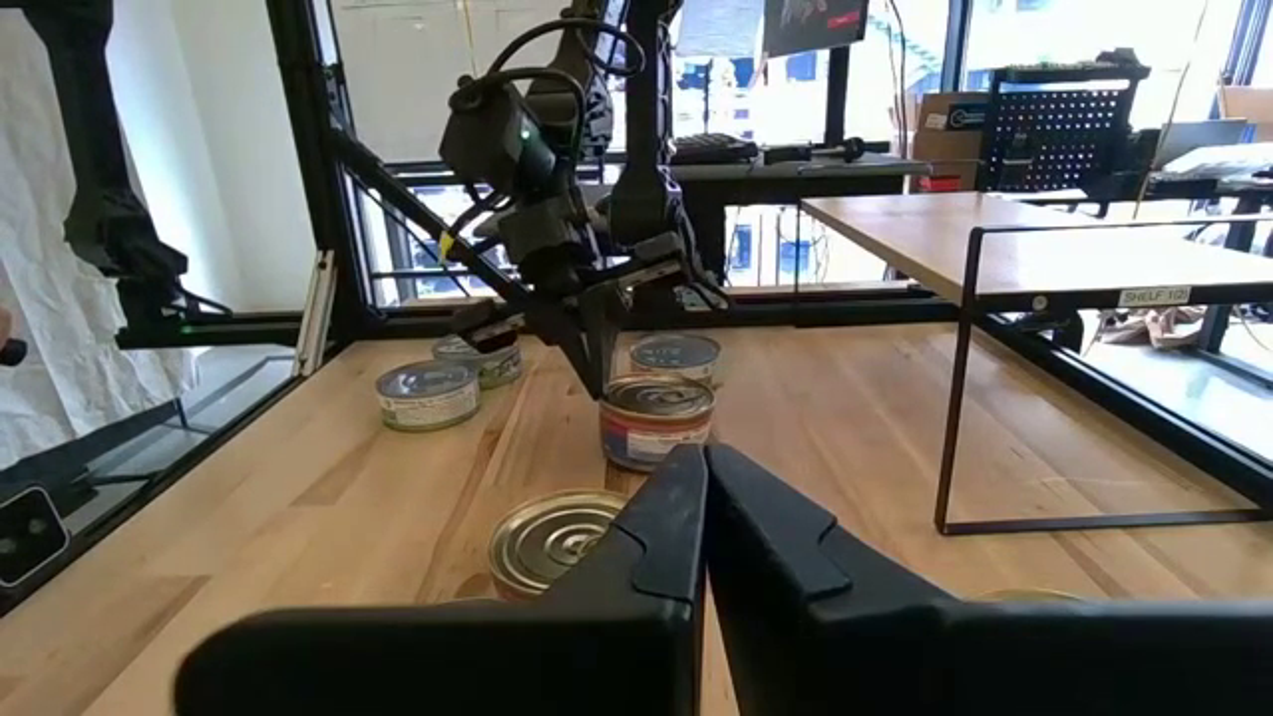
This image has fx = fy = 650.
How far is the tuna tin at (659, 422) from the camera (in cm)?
45.7
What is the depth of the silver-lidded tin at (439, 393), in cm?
52.0
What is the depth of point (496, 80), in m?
0.453
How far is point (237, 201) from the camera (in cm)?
297.6
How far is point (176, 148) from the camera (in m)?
2.703
